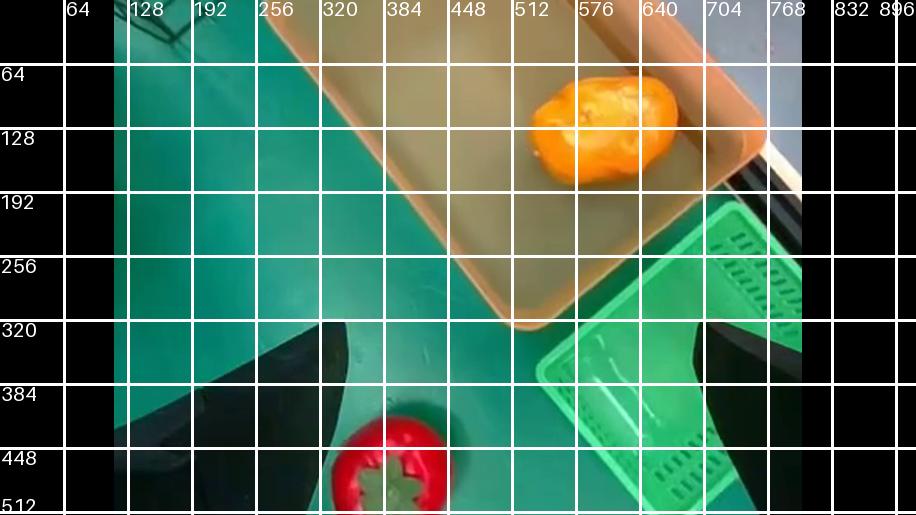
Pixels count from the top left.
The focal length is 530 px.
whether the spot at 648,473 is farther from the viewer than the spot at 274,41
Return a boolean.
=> False
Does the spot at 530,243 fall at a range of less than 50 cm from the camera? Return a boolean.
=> True
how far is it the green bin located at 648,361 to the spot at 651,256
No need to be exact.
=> Approx. 7 cm.
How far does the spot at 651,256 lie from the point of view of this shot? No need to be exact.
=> Approx. 35 cm.
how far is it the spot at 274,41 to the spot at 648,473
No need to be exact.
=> Approx. 38 cm.
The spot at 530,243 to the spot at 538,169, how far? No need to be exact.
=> Approx. 5 cm.
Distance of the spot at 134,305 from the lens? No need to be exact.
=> Approx. 37 cm.
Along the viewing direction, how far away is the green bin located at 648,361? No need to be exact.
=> Approx. 34 cm.
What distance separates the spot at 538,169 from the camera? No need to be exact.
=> Approx. 36 cm.
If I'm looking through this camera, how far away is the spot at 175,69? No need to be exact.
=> Approx. 39 cm.
